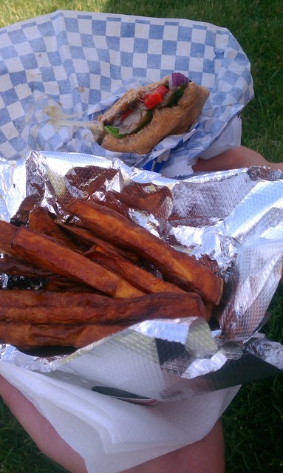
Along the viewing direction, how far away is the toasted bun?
58.7 cm
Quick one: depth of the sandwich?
59.6 cm
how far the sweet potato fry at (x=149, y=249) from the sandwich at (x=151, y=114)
22.4 cm
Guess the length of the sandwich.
10.1 cm
